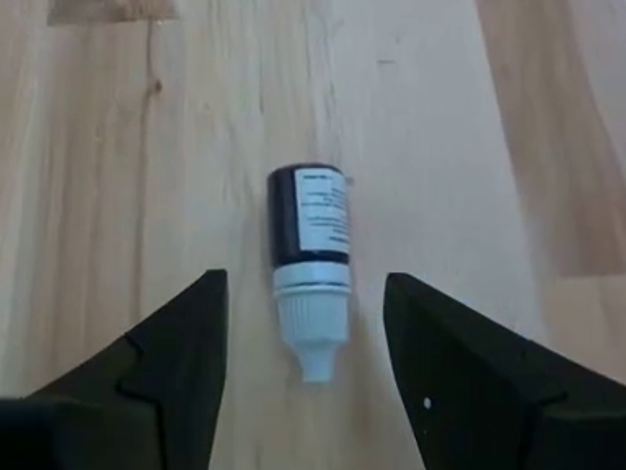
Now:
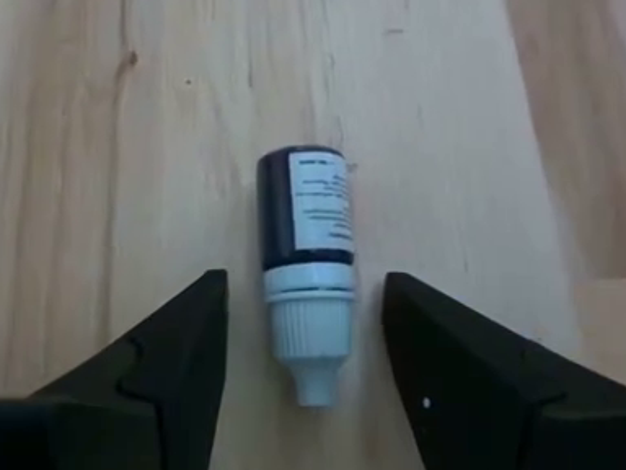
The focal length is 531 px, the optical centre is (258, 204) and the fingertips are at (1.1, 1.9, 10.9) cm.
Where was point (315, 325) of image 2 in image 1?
[317, 314]
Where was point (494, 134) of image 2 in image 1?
[472, 151]
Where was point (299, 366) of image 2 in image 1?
[303, 348]
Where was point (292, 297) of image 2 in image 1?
[297, 291]
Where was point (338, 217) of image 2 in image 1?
[336, 224]
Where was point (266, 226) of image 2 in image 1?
[275, 230]
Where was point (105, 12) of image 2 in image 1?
[133, 43]
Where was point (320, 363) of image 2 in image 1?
[321, 345]
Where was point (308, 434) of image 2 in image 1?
[312, 406]
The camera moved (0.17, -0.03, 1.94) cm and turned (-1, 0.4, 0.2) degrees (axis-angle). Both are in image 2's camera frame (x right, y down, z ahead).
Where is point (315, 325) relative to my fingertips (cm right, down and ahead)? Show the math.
Match in image 1: (317, 314)
Lens distortion: small
Corrected for the turn = (317, 314) rotated by (1, -0.4, -0.2) degrees = (313, 304)
Parallax in y = 304 − 325 = -21 px
Pixels from centre = 304 − 204 = 100 px
Depth = (focal length × move down − pixels from centre × move ahead) ÷ parallax = (531 × (-0.03) − 100 × 1.94) ÷ (-21) = (-15.93 − 194) ÷ (-21) = -209.93 ÷ (-21) = 10.0 cm
Right of the camera = (x − centre x) × depth ÷ focal length = (315 − 258) × 10.0 ÷ 531 = 1.1 cm
Down from the camera = (y − centre y) × depth ÷ focal length = (325 − 204) × 10.0 ÷ 531 = 2.3 cm
Offset = (right, down, depth) − fingertips = (1.1, 2.3, 10.0) − (1.1, 1.9, 10.9) = (0.0, 0.4, -0.9) cm
If I closed now, would that point be between the fingertips? yes
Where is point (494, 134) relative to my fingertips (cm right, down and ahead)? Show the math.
Match in image 1: (472, 151)
Lens distortion: small
Corrected for the turn = (472, 151) rotated by (1, -0.4, -0.2) degrees = (468, 141)
Parallax in x = 468 − 494 = -26 px
Pixels from centre = 468 − 258 = 210 px
Depth = (focal length × move right − pixels from centre × move ahead) ÷ parallax = (531 × 0.17 − 210 × 1.94) ÷ (-26) = (90.27 − 407.4) ÷ (-26) = -317.13 ÷ (-26) = 12.2 cm
Right of the camera = (x − centre x) × depth ÷ focal length = (494 − 258) × 12.2 ÷ 531 = 5.4 cm
Down from the camera = (y − centre y) × depth ÷ focal length = (134 − 204) × 12.2 ÷ 531 = -1.6 cm
Offset = (right, down, depth) − fingertips = (5.4, -1.6, 12.2) − (1.1, 1.9, 10.9) = (4.3, -3.5, 1.3) cm
If I closed now, would that point be between the fingertips? no
